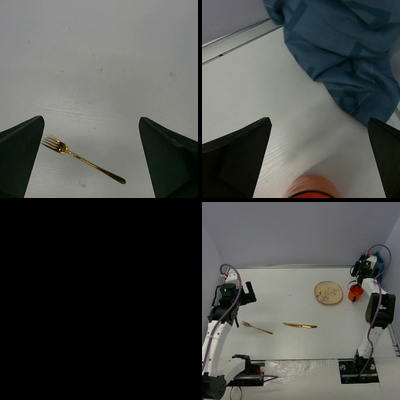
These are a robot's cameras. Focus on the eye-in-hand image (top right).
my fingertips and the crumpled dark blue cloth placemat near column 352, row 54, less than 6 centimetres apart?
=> no
